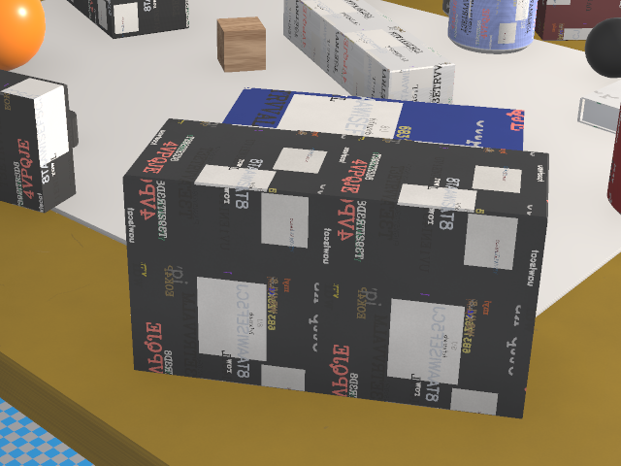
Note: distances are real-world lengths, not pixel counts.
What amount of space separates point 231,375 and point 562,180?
27.7 centimetres

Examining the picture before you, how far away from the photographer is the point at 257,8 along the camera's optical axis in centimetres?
98.5

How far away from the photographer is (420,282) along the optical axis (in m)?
0.472

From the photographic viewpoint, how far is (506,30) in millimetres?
882

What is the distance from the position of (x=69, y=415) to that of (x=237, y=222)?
112mm

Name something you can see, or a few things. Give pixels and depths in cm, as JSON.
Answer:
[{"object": "box", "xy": [337, 263], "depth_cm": 47.5}]

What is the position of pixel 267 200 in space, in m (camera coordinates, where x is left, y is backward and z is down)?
(0.017, -0.468, -0.013)

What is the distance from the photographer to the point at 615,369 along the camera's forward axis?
1.731ft

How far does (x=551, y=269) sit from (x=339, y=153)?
16.0 centimetres

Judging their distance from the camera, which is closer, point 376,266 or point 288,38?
point 376,266

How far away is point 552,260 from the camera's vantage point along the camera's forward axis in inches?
23.99

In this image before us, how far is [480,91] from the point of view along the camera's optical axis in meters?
0.823

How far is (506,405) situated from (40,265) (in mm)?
251

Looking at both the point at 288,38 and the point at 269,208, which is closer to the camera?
the point at 269,208

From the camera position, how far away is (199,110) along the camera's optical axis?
2.567ft

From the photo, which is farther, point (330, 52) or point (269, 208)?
point (330, 52)

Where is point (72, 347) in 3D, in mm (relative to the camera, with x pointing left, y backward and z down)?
(108, -535, 52)

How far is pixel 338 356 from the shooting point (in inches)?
19.50
